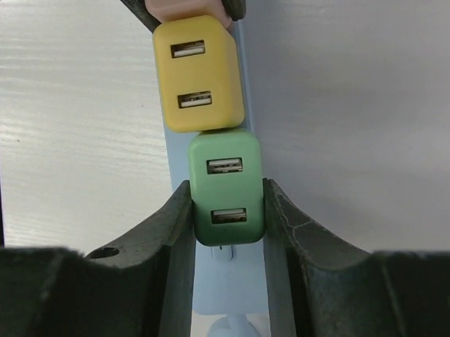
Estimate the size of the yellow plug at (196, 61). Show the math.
Physical size ~ 3.9 cm
Endpoints: (191, 18), (206, 130)
Size in pixels = sqrt((206 - 191)**2 + (130 - 18)**2) = 113 px
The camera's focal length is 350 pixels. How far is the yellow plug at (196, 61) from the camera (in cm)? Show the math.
Distance = focal length * physical size / size in pixels = 350 * 3.9 / 113 = 12.1 cm
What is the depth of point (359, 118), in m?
0.19
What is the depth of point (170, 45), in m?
0.12
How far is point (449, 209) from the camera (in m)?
0.19
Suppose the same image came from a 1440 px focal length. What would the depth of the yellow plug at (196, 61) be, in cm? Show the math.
Distance = focal length * physical size / size in pixels = 1440 * 3.9 / 113 = 49.7 cm
